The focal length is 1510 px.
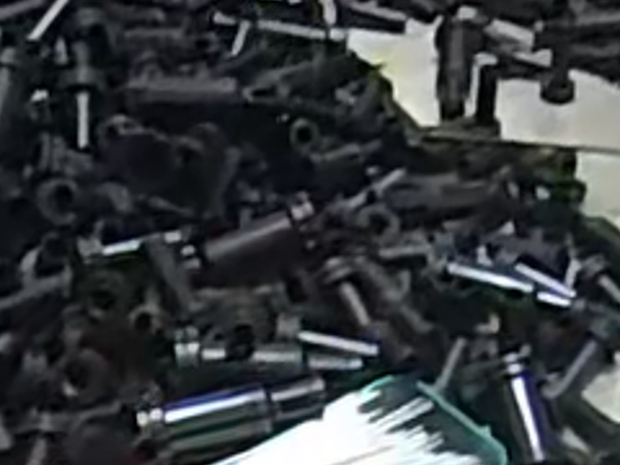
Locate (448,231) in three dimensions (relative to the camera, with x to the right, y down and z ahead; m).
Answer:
(0.061, -0.001, 0.666)

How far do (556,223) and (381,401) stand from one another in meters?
0.177

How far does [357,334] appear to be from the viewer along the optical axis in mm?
587

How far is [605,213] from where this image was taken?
707 mm

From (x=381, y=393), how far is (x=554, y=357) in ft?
0.314

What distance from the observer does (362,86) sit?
76.7 centimetres

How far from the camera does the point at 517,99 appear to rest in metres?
0.786

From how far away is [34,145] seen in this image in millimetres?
611

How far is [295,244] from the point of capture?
60.5cm

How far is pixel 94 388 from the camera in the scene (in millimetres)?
534

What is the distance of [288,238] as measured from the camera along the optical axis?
0.602 meters

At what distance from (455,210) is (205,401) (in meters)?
0.194

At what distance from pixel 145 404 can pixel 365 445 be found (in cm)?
7.8

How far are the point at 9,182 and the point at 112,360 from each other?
0.090 metres

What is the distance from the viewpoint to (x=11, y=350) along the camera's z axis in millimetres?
541

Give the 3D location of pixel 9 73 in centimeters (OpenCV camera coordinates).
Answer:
(-11.9, -6.3, 63.3)

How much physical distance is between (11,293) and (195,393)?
72 millimetres

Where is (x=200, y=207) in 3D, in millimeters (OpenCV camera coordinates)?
(-44, -10, 636)
